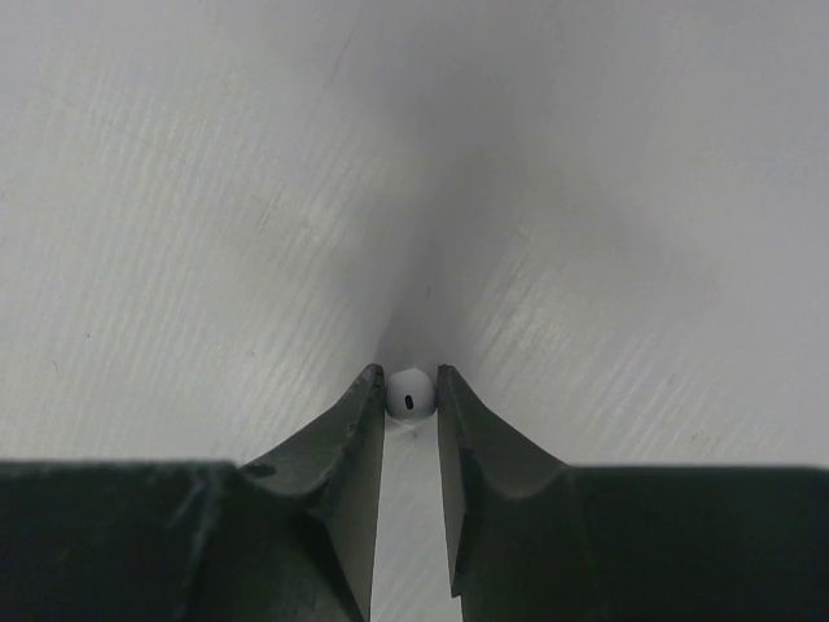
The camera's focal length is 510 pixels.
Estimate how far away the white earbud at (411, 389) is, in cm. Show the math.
Real size ≈ 1.7 cm
Edge pixels: (411, 368), (411, 424)
Size in pixels = 424 - 368 = 56 px
Distance = focal length * real size / size in pixels = 510 * 1.7 / 56 = 15.5 cm
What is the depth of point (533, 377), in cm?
15.4
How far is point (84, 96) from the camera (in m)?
0.132
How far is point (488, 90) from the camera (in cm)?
13.2
